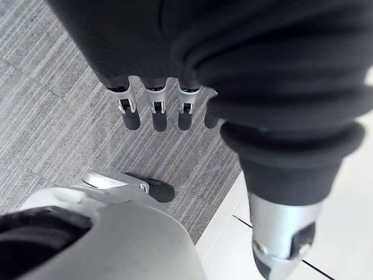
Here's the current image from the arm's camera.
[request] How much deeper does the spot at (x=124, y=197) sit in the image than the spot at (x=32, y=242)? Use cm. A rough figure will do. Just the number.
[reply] 13
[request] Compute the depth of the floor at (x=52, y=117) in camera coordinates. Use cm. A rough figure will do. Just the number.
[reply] 49
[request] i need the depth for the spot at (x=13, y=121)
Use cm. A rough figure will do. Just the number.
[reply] 47
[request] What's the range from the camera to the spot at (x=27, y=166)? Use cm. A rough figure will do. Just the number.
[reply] 48
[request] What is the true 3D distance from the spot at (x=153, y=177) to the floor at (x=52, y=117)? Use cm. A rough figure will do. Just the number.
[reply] 33
